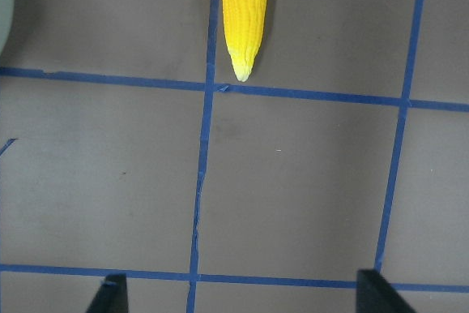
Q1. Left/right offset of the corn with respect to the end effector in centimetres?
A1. right 1.9 centimetres

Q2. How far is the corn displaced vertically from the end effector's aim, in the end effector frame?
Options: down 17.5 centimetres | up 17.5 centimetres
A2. up 17.5 centimetres

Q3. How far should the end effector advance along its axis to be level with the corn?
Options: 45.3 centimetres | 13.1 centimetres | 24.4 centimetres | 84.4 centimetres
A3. 24.4 centimetres

